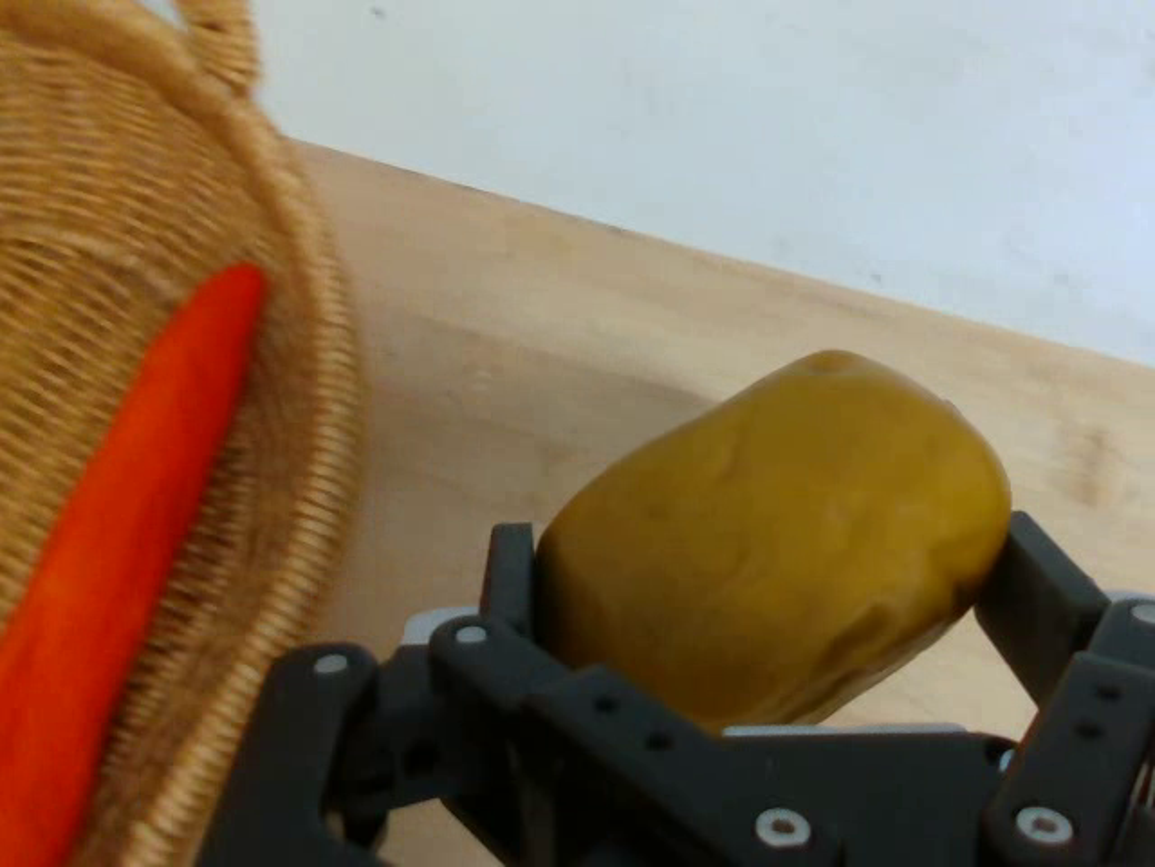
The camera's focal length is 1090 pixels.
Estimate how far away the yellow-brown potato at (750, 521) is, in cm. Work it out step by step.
Real span ≈ 5.0 cm
Edge pixels: (684, 424), (865, 689)
Apparent span = √((865 - 684)² + (689 - 424)²) = 321 px
Distance = focal length × real span / apparent span = 1090 × 5.0 / 321 = 17.0 cm
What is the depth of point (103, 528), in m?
0.264
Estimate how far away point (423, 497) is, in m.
0.298
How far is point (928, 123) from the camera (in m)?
0.321
